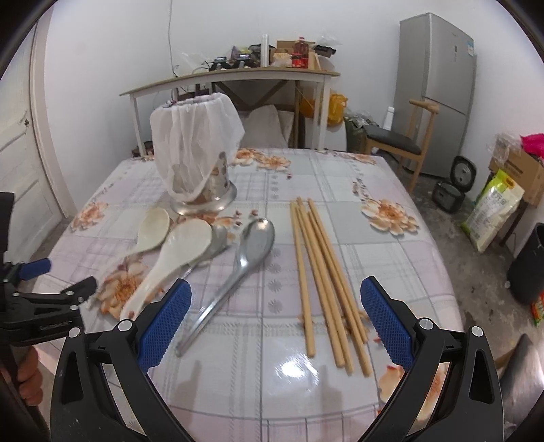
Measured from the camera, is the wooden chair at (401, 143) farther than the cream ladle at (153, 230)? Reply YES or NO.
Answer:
YES.
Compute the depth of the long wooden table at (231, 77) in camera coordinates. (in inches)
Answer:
30.8 inches.
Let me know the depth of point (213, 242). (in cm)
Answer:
24.7 centimeters.
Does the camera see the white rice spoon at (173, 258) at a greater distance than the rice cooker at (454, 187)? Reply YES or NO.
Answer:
NO.
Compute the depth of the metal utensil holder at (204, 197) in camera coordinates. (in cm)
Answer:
30.4 centimeters.
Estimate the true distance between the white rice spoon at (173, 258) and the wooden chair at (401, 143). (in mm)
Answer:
1205 millimeters.
